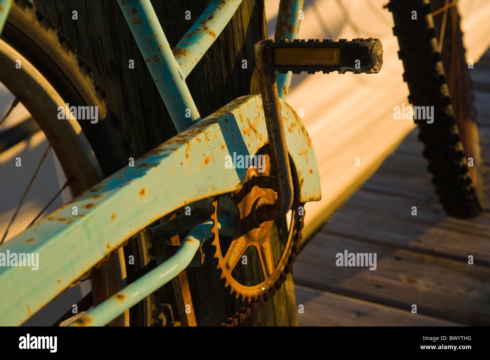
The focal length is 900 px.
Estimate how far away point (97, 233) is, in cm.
72.7
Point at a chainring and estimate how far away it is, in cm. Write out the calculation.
Pixel: (259, 243)
Opposite edges: (243, 321), (266, 162)
Span in the image = √((266 - 243)² + (321 - 162)²) = 161 px
Actual span ≈ 16.4 cm
Distance = focal length × actual span / span in the image = 900 × 16.4 / 161 = 91.7 cm
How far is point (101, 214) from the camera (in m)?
0.727
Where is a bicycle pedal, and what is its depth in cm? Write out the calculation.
Pixel: (323, 55)
Opposite edges: (268, 55), (382, 55)
Span in the image = 382 - 268 = 114 px
Actual span ≈ 9.9 cm
Distance = focal length × actual span / span in the image = 900 × 9.9 / 114 = 78.2 cm
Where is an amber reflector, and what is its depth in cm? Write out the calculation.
Pixel: (306, 57)
Opposite edges: (272, 57), (339, 56)
Span in the image = √((339 - 272)² + (57 - 56)²) = 67 px
Actual span ≈ 5.9 cm
Distance = focal length × actual span / span in the image = 900 × 5.9 / 67 = 79.3 cm
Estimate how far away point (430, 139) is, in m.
1.400
